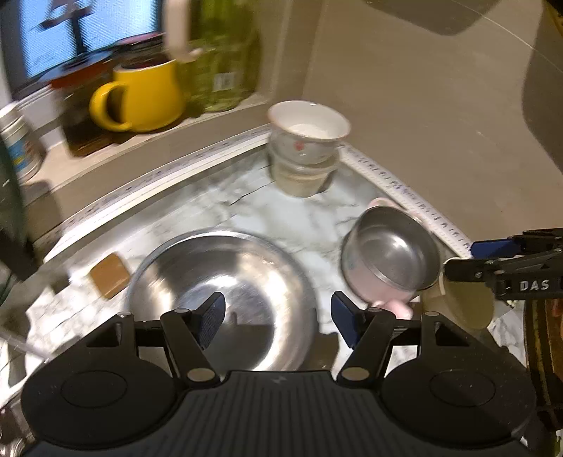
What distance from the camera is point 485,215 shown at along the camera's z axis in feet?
0.931

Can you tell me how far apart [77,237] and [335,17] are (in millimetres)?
449

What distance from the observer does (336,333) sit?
280 mm

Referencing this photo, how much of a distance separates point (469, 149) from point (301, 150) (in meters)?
0.226

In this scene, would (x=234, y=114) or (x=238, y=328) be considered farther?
(x=234, y=114)

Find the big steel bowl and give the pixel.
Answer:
(222, 288)

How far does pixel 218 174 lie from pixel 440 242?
0.349 m

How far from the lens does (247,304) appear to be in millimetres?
272

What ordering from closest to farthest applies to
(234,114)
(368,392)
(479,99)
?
(368,392)
(479,99)
(234,114)

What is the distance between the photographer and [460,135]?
261 millimetres

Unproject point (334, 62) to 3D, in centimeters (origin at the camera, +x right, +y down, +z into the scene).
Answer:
(8.3, -26.1, 33.2)

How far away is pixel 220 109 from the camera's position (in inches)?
12.64

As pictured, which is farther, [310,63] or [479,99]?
[310,63]

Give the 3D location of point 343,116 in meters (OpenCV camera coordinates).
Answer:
(0.102, -0.187, 0.378)

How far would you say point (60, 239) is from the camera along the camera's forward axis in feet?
0.760

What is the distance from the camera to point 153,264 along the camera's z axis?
240mm

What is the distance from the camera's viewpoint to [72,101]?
18.0 centimetres

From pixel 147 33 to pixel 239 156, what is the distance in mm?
232
